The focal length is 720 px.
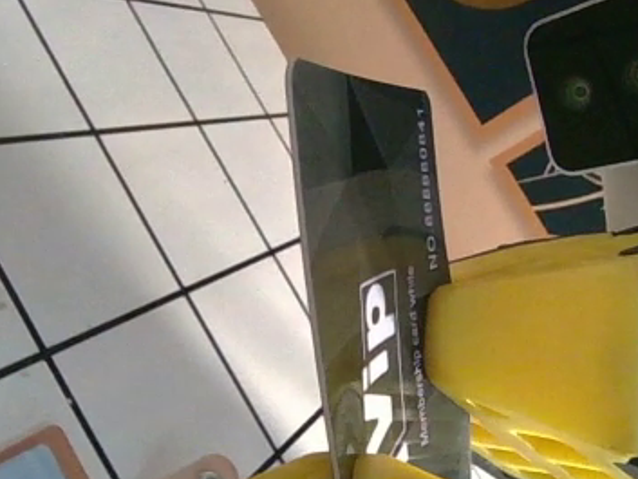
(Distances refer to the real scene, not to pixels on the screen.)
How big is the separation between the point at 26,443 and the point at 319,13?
527mm

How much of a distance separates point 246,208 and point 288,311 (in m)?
0.075

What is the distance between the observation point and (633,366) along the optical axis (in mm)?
112

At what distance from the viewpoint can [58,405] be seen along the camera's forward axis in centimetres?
28.9

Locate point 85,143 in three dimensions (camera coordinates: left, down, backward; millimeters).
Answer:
(124, -51, -379)

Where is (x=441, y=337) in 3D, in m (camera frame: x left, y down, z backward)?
(-0.020, 0.016, -0.116)

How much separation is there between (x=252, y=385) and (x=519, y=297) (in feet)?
0.962

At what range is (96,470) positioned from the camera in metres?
0.288

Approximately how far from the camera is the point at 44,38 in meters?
0.394

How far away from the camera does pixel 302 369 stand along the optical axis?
43.7cm

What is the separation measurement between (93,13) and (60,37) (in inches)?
1.74

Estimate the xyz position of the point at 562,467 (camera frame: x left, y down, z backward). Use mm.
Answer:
(-45, 42, -130)

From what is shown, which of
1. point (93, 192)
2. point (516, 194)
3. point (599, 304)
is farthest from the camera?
point (516, 194)

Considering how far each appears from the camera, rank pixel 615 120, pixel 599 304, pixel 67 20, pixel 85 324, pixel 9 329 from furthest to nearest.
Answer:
pixel 67 20 > pixel 85 324 > pixel 9 329 > pixel 615 120 > pixel 599 304

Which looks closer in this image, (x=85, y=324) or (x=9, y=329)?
(x=9, y=329)

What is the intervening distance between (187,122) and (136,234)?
120mm

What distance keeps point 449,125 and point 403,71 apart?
6.7 cm

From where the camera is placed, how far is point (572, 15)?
18.1 cm

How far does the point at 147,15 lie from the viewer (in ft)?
1.619

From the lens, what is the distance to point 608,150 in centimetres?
18.4

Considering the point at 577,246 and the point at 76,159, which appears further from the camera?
the point at 76,159

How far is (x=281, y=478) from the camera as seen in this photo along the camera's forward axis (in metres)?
0.083

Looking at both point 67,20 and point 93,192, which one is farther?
point 67,20
